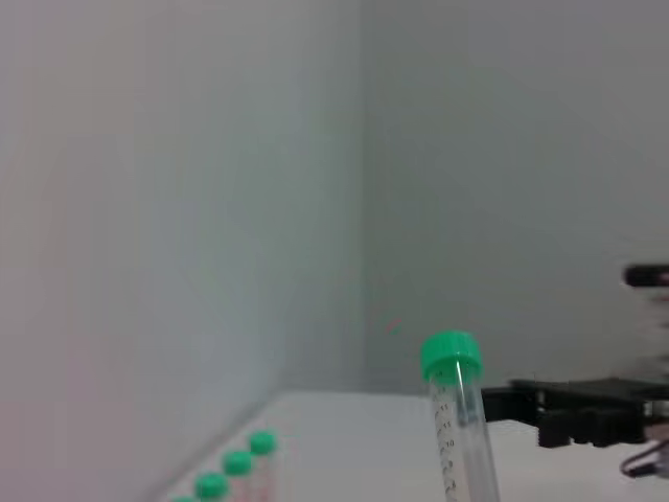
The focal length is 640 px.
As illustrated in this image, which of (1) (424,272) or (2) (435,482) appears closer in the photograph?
(2) (435,482)

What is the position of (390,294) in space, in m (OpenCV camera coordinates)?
(0.121, 0.079, 1.230)

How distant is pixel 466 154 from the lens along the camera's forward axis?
3.814 feet

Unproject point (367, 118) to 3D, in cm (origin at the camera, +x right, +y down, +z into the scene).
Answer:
(7.6, -25.9, 122.3)

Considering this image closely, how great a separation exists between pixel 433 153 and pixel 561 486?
671 mm

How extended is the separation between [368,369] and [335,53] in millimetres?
603

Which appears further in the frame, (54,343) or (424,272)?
(424,272)

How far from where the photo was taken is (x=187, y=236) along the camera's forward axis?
0.74m

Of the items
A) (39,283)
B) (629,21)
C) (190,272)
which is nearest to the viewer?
(39,283)

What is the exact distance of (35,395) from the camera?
544 millimetres

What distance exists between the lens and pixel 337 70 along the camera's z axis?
1.14m

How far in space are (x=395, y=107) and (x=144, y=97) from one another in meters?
0.63

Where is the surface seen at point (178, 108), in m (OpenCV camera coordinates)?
(-0.169, -0.165, 0.726)

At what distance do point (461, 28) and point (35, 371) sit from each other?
925 millimetres

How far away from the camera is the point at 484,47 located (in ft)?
3.73

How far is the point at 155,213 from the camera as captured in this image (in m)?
0.69

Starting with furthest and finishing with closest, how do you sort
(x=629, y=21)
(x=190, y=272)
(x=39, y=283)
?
(x=629, y=21)
(x=190, y=272)
(x=39, y=283)

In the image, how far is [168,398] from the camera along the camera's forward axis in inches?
27.89

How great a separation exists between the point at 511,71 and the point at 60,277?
85.8cm

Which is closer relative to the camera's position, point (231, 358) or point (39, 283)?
point (39, 283)

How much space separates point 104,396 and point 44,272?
0.14m

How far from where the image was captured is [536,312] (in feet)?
3.73

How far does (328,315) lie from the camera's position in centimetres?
112.2
